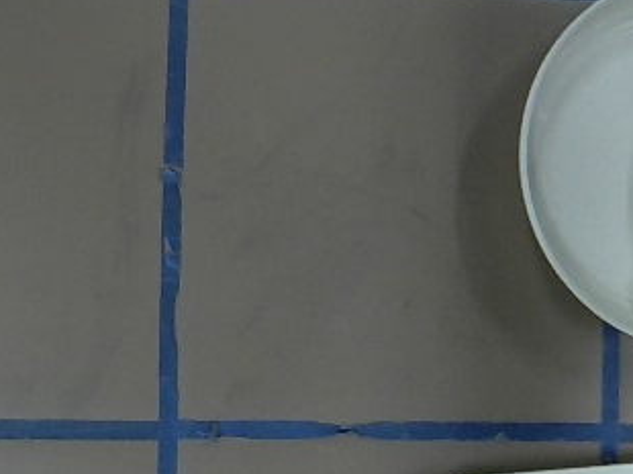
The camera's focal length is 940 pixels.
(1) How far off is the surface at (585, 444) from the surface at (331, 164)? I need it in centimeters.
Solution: 20.3 cm
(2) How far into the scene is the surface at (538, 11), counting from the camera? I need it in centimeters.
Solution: 52.9 cm
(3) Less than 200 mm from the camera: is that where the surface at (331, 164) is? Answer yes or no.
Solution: no
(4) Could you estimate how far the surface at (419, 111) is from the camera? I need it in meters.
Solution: 0.511 m
